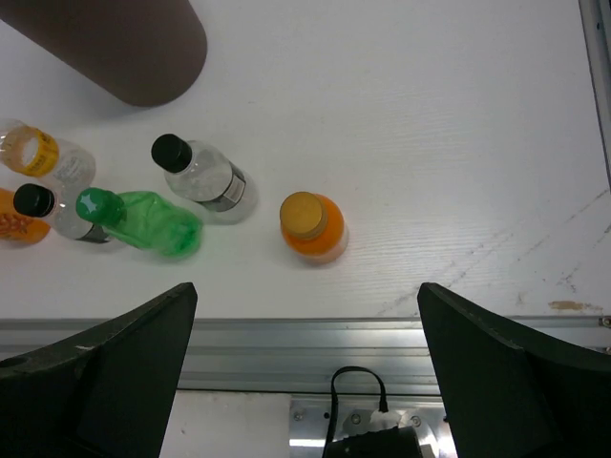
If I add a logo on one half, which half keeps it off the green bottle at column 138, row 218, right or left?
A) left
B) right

B) right

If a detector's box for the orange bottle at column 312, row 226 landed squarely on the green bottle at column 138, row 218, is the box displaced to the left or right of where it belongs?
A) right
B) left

B) left

